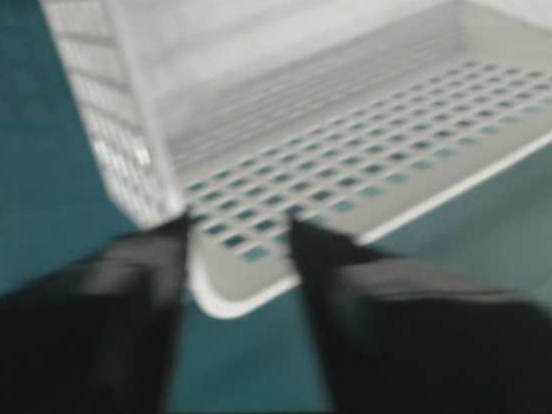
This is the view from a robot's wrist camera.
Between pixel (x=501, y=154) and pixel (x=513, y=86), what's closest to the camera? pixel (x=501, y=154)
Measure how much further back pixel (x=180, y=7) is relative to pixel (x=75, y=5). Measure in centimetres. 8.7
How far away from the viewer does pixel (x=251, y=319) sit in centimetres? 40.2
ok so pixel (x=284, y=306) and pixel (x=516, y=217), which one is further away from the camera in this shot pixel (x=516, y=217)
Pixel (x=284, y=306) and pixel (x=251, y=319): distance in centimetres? 2.7
